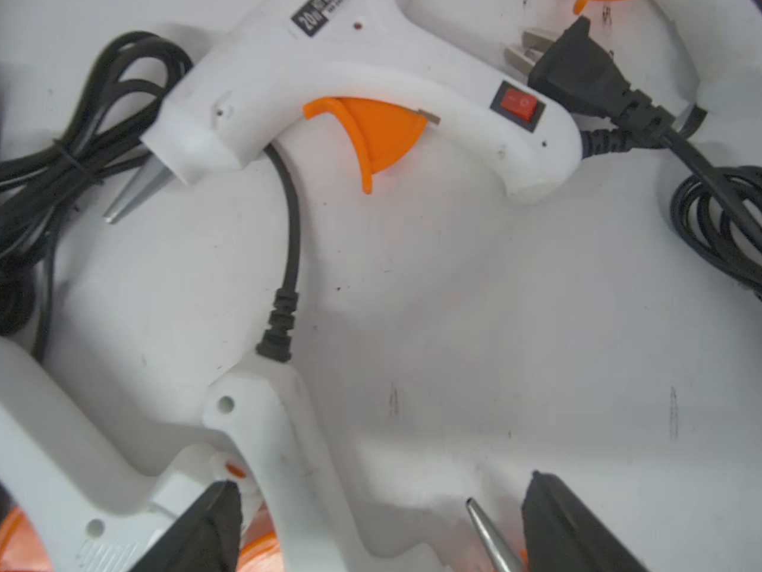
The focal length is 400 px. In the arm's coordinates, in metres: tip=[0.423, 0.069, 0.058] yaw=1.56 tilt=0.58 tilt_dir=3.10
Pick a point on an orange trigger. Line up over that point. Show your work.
Orange trigger: pixel (384, 128)
Going straight down, the gripper lands at: (360, 436)
Offset right in the image: about 0.007 m
Offset up in the image: about 0.097 m
Image right, in the arm's axes = (cos(yaw), sin(yaw)) = (cos(1.56), sin(1.56)) = (0.011, 1.000)
Image up, in the arm's axes = (-sin(yaw), cos(yaw)) = (-1.000, 0.011)
Move = offset right * image right + offset up * image up = 0.007 * (0.011, 1.000) + 0.097 * (-1.000, 0.011) = (-0.097, 0.008) m
Target = tip + move = (0.423, 0.069) + (-0.097, 0.008) = (0.326, 0.077) m
Length of the move = sqrt((-0.097)^2 + 0.008^2) = 0.097 m
Lined up to begin with (within 0.02 m)? 0.097 >= 0.02, so no
